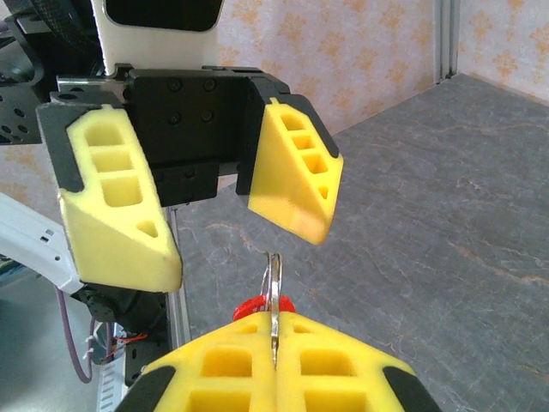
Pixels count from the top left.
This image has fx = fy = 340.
Camera-to-spot at column 214, row 209 range?
Answer:
682 millimeters
Camera-to-spot at column 320, row 215 range?
Answer:
125 millimeters
Camera-to-spot at column 141, row 185 range?
Answer:
102 millimeters
